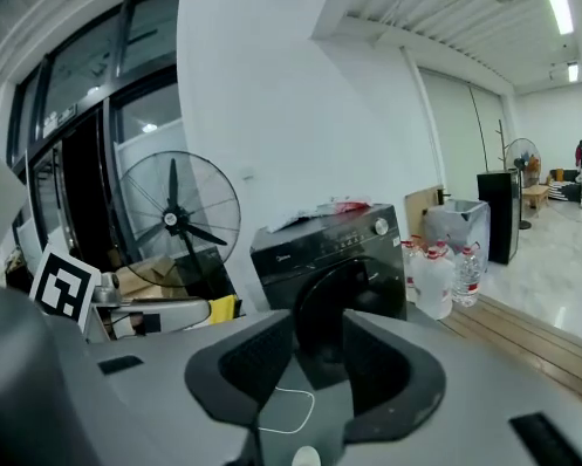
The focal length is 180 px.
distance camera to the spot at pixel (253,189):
122.1 cm.
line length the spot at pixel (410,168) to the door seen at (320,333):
159.4 cm.
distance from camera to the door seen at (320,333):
62.5 cm.
